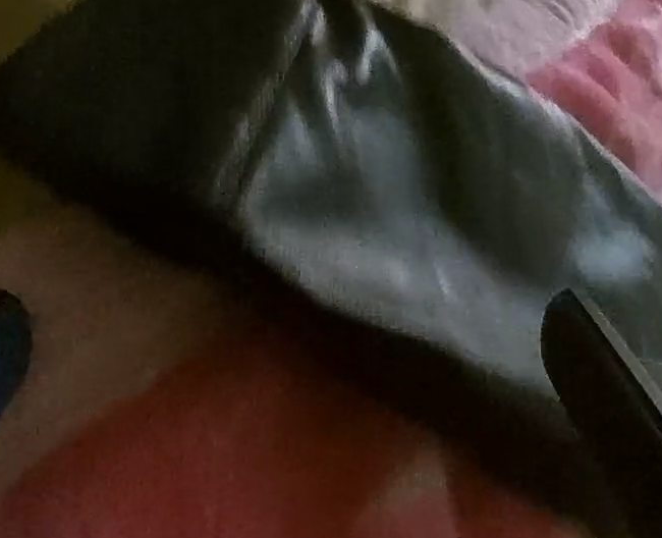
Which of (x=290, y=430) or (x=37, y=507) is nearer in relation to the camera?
(x=37, y=507)

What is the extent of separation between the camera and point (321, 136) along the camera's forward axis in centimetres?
13.1

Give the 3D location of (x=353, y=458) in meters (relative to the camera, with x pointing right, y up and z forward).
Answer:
(0.006, -0.045, 0.144)

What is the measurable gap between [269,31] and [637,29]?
36.1cm

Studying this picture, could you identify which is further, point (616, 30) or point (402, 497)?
point (616, 30)

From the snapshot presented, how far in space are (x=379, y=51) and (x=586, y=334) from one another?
0.090m

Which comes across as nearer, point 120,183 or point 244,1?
point 120,183

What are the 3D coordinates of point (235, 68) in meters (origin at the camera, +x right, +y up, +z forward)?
(-0.018, 0.038, 0.116)

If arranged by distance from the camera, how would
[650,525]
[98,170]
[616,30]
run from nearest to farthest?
[650,525] < [98,170] < [616,30]

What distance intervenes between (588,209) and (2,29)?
0.196m

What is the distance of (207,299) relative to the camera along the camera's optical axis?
0.135 m

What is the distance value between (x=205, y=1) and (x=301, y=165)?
40 mm

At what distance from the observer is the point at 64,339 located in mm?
112

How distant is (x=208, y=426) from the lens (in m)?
0.125

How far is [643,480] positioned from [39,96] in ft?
0.375

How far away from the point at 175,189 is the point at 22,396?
0.159 feet

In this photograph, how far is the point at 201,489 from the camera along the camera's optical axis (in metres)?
0.119

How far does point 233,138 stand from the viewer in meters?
0.111

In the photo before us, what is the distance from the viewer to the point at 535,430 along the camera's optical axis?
0.521ft

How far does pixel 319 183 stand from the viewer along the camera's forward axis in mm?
127

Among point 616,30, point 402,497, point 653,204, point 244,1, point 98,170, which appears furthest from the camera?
point 616,30

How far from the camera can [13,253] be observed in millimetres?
111

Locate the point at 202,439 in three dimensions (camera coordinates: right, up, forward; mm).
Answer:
(-25, -35, 123)
